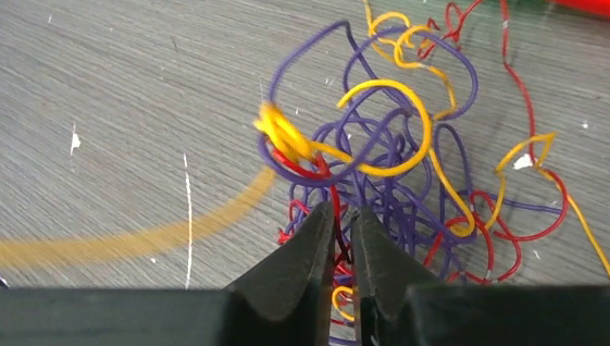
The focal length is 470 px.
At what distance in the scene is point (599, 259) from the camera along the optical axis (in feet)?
0.547

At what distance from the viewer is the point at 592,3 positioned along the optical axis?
16.0 centimetres

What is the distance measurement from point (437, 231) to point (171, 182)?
15.7 centimetres

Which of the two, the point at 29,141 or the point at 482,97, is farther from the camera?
the point at 29,141

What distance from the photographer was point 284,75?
258mm

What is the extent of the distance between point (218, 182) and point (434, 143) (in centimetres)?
11.9

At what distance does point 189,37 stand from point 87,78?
8.9 centimetres

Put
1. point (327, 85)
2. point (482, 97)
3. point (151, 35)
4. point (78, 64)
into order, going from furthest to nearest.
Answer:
point (78, 64) > point (151, 35) > point (327, 85) > point (482, 97)

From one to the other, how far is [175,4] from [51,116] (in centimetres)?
12.0

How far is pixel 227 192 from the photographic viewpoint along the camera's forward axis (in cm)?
25.6

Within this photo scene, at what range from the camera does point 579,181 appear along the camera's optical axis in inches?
6.95

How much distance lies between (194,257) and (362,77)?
0.128 metres

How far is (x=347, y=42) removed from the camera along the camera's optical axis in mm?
245

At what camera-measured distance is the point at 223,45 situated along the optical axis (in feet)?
0.939

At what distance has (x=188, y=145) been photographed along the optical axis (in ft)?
0.910

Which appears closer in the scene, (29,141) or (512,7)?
(512,7)

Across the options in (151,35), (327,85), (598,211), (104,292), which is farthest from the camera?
(151,35)

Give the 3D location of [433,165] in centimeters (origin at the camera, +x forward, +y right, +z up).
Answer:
(20.5, 5.7, 0.3)

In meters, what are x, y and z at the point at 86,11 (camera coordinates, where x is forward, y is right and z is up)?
(0.361, -0.162, 0.121)

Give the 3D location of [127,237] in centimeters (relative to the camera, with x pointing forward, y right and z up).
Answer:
(28.1, -10.1, -3.7)

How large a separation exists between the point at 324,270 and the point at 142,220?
20.1 centimetres

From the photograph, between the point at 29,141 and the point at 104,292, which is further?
the point at 29,141

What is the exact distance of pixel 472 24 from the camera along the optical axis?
8.42 inches
